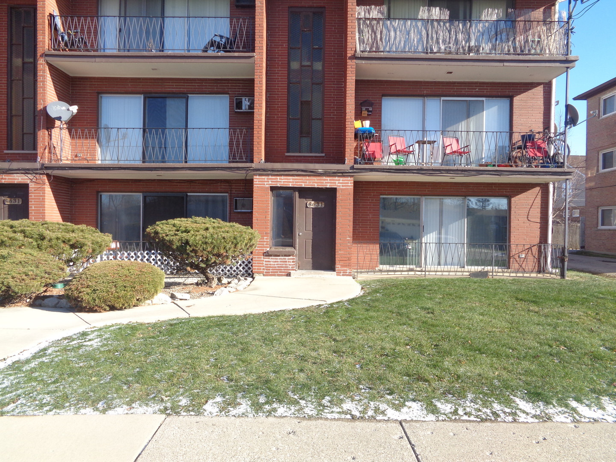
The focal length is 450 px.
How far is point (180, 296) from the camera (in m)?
9.14
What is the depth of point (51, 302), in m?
8.40
